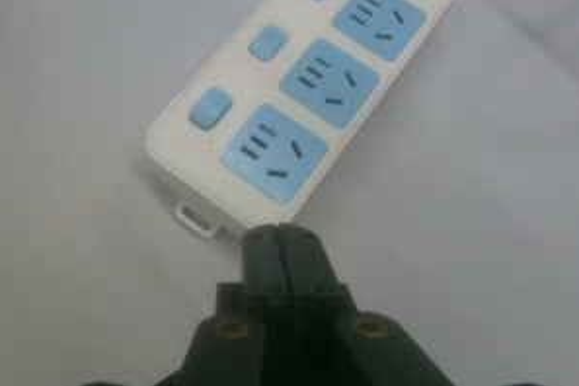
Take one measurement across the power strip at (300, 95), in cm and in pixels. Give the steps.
Real span ≈ 7.0 cm
Edge pixels: (228, 41), (352, 135)
Span in pixels = √((352 − 228)² + (135 − 41)²) = 156 px
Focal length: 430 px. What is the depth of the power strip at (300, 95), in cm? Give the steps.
Depth = focal length × real span ÷ span in pixels = 430 × 7.0 ÷ 156 = 19.3 cm
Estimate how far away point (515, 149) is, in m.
0.216
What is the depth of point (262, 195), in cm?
17.2
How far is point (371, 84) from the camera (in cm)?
18.6
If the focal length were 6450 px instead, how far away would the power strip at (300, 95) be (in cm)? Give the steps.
Depth = focal length × real span ÷ span in pixels = 6450 × 7.0 ÷ 156 = 289.4 cm
